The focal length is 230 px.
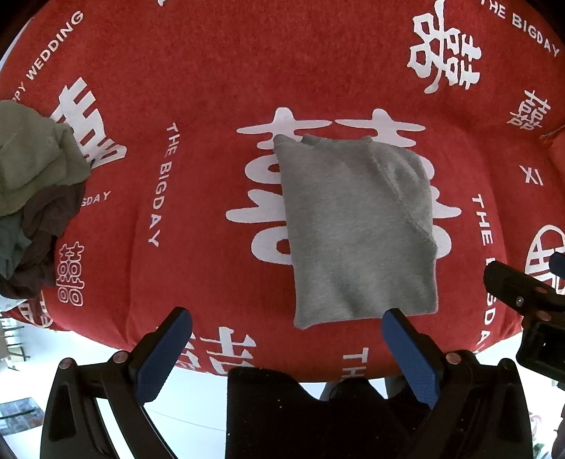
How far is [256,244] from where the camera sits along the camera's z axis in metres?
0.33

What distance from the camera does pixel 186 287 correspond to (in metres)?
0.33

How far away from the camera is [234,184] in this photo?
36.5 centimetres

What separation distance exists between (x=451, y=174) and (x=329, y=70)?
0.28 m

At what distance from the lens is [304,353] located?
0.29 m

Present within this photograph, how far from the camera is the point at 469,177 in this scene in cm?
31.2

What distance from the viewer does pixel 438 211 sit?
299 millimetres

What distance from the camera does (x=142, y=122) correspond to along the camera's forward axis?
388mm

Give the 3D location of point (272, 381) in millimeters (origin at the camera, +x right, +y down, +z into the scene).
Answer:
(-16, 235, 292)

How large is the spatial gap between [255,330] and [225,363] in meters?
0.09

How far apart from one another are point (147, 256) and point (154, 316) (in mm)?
112

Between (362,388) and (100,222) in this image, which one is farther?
(100,222)

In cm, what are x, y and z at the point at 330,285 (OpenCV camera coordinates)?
(5.6, 6.5, 25.4)

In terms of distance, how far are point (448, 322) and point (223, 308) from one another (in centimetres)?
35.5

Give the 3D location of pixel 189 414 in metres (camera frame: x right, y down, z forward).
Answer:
(-0.464, 0.902, 0.761)

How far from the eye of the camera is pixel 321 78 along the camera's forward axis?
1.045ft

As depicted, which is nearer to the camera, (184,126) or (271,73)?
(271,73)

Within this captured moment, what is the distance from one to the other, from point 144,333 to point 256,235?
0.961 feet

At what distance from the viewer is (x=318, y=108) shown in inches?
15.04

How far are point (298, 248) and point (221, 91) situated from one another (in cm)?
30.9

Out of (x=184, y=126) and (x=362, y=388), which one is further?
(x=184, y=126)
